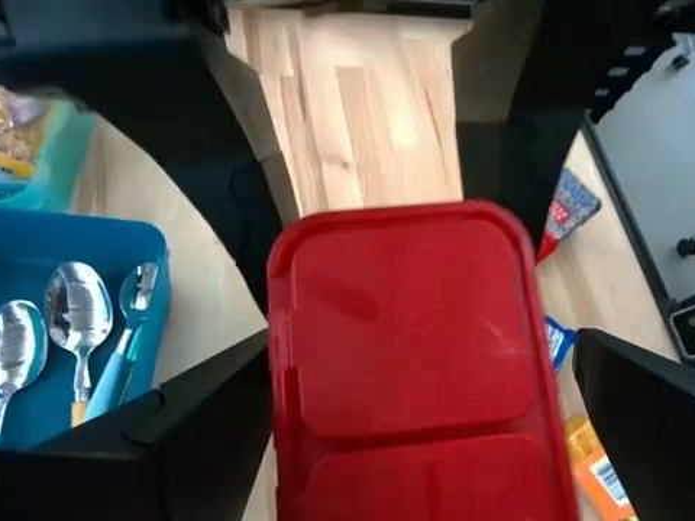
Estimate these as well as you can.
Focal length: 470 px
Operator: Give me the depth of the spot at pixel 246,293. Use centimetres.
Robot: 38.2
Operator: So how far away from us is the spot at pixel 86,400 in this picture? Use centimetres.
Robot: 32.2
Operator: Give me the range from the camera to the spot at pixel 678,96. Use centimetres.
Robot: 190.6
